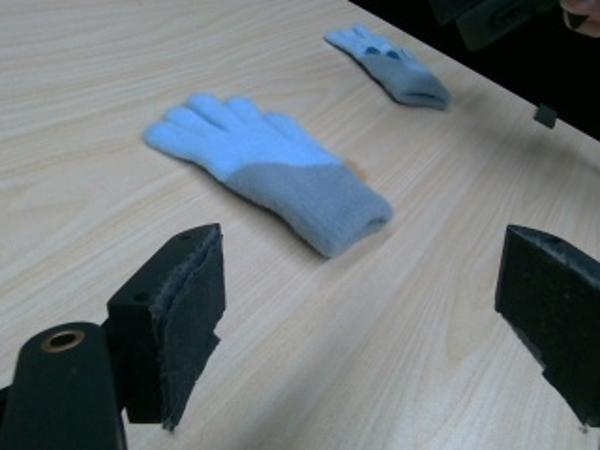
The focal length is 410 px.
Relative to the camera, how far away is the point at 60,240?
16.9 centimetres

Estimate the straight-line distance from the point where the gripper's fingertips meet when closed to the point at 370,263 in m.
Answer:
0.092

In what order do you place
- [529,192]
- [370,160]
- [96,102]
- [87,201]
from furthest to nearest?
[529,192]
[370,160]
[96,102]
[87,201]

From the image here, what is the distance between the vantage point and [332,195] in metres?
0.202

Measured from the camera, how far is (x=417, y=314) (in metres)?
0.187

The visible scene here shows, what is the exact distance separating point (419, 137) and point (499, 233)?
96 millimetres

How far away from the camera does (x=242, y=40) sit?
0.334 meters

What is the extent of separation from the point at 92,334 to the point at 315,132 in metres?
0.222

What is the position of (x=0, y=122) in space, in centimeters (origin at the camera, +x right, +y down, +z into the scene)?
(-14.3, -4.9, 20.4)

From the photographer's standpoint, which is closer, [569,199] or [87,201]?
[87,201]

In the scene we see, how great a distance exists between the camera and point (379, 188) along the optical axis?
0.805ft

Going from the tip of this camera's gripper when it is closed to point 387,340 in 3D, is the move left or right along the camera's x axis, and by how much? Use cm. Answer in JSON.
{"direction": "right", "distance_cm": 2.1}

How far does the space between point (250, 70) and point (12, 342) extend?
0.757 feet

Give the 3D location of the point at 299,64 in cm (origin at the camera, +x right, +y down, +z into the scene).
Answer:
(0.0, -13.0, 32.9)

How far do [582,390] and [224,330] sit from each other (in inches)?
4.70

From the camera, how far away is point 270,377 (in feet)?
0.493

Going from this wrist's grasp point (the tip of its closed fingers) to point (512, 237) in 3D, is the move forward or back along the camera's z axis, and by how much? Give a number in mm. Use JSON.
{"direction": "back", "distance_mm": 21}

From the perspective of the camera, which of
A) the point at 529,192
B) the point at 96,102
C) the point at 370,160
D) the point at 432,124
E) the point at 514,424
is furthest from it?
the point at 432,124

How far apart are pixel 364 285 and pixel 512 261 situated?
0.337 ft

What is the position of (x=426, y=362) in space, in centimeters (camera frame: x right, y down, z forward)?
(5.4, 5.9, 17.0)

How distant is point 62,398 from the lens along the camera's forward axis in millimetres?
55

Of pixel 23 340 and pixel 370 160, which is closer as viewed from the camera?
pixel 23 340

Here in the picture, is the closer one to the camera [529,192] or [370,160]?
[370,160]

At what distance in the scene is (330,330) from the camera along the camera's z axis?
17.0 cm

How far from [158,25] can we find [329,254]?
0.787 feet

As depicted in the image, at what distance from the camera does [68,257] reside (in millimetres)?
164

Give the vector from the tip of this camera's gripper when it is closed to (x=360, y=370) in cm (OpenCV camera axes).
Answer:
(0.7, 5.1, 4.8)
